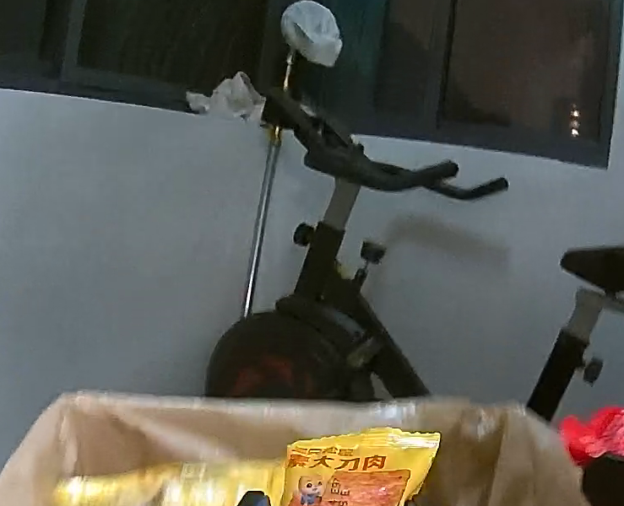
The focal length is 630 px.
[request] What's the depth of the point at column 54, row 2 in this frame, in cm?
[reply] 129.3 cm
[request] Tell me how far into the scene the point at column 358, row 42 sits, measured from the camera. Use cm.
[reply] 185.1 cm
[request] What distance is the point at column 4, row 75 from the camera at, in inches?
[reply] 44.6 in
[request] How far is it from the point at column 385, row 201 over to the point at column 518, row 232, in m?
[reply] 0.356 m
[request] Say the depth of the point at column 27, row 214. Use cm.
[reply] 115.5 cm
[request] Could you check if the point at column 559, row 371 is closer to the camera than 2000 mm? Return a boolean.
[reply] true
